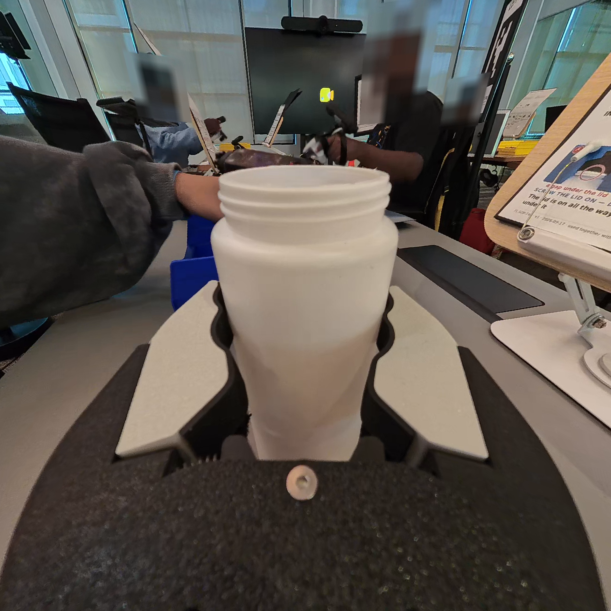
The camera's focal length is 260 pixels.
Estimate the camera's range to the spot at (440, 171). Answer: That's 46.5 in.
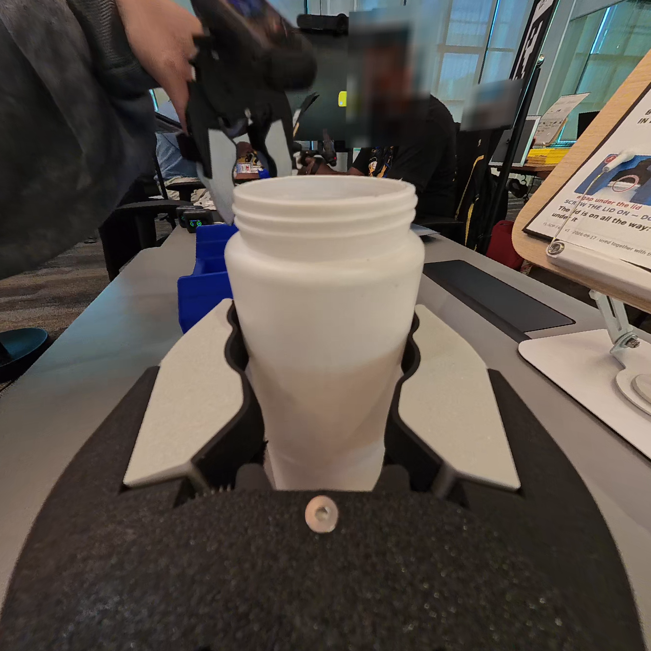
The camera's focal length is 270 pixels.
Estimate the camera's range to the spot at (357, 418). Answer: That's 4.3 in.
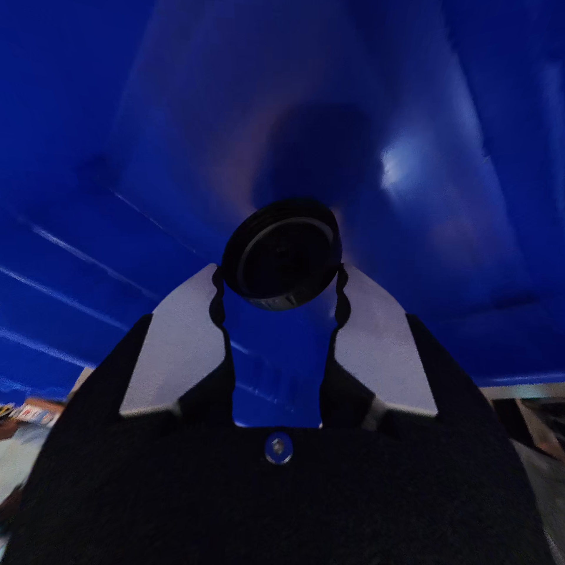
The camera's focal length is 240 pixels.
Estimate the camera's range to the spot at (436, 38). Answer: That's 3.4 in.
